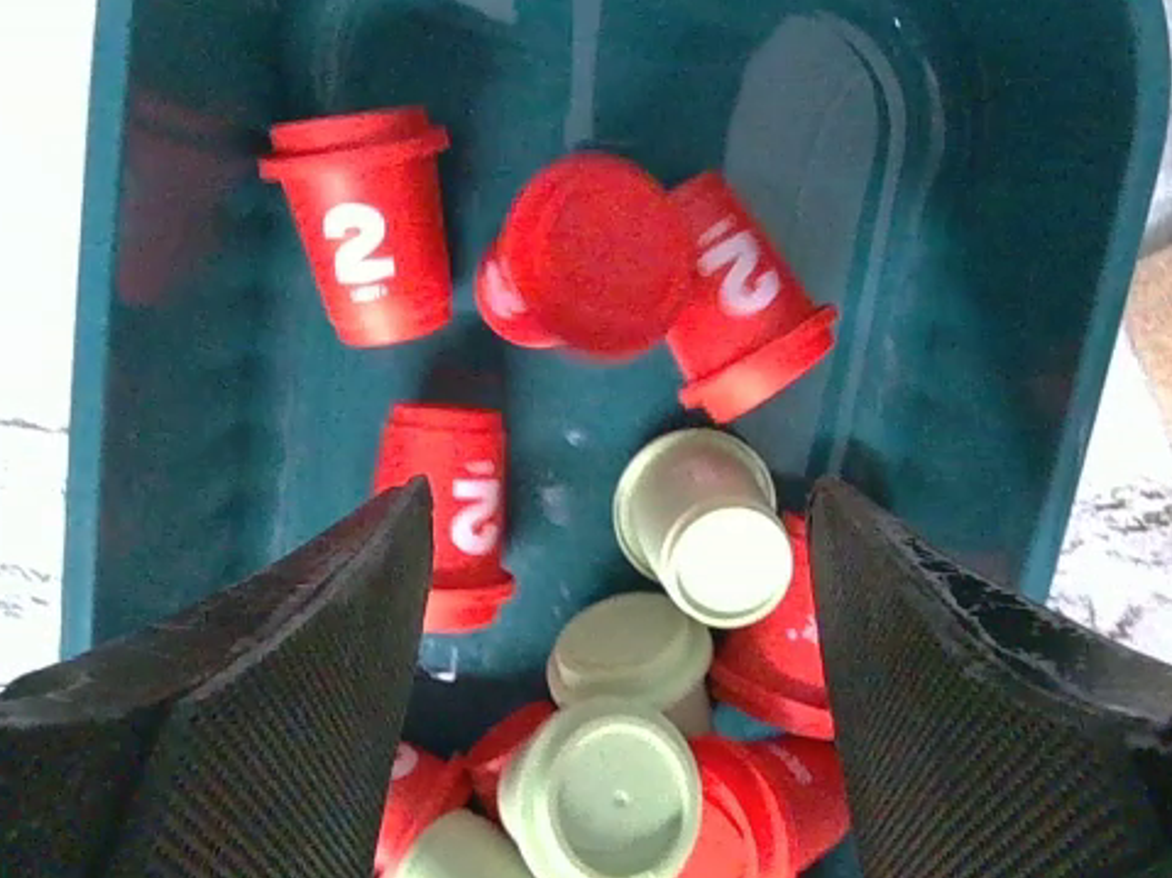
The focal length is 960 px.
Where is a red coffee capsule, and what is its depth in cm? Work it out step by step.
Location: (752, 328)
Edges: (668, 342), (777, 251)
Size in pixels = sqrt((777 - 668)^2 + (342 - 251)^2) = 142 px
Actual size: about 2.8 cm
Distance from the camera = focal length * actual size / size in pixels = 960 * 2.8 / 142 = 18.9 cm
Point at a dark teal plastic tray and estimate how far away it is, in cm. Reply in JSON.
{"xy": [882, 11], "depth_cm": 19.9}
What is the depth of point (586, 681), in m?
0.200
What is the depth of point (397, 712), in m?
0.125
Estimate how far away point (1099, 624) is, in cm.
23.9
